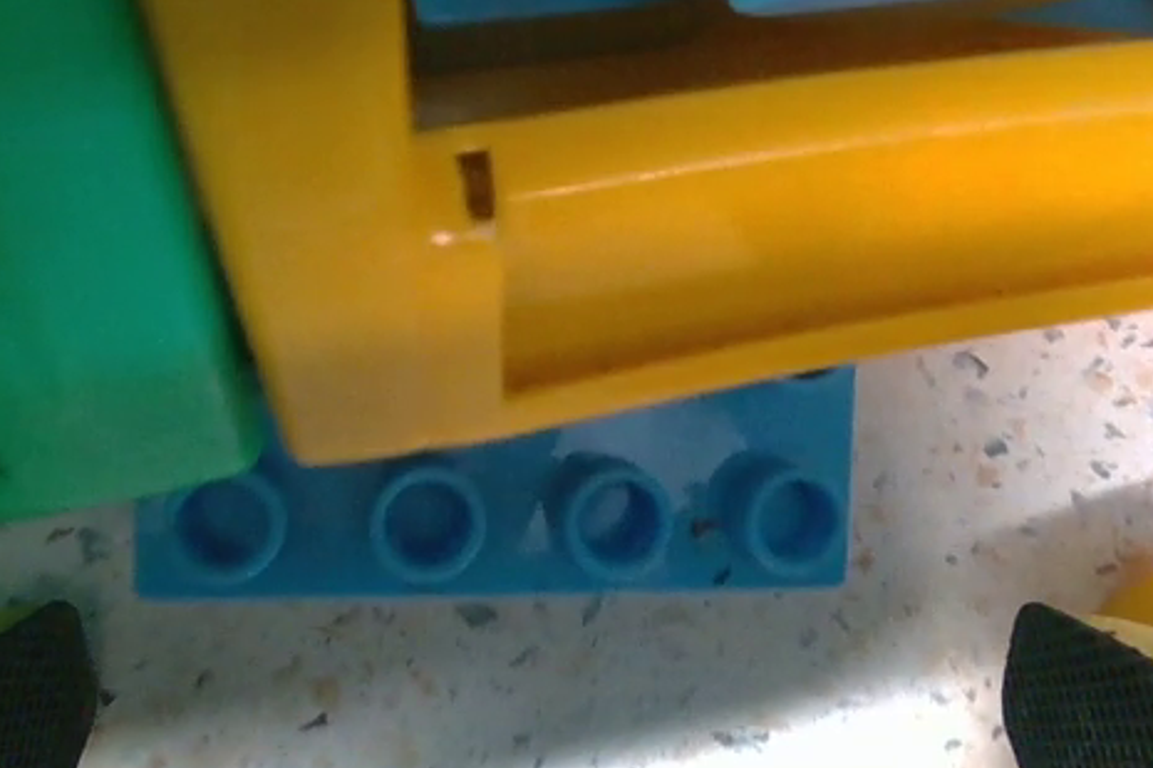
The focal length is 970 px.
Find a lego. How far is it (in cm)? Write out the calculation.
Pixel: (710, 494)
Edges: (139, 505), (850, 477)
Span in pixels = √((850 − 139)² + (505 − 477)²) = 712 px
Actual span ≈ 6.2 cm
Distance from the camera = focal length × actual span ÷ span in pixels = 970 × 6.2 ÷ 712 = 8.4 cm
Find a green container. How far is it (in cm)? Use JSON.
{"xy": [48, 365], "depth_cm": 5.4}
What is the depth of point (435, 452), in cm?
8.1
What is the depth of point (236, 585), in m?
0.08
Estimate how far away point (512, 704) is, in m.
0.10
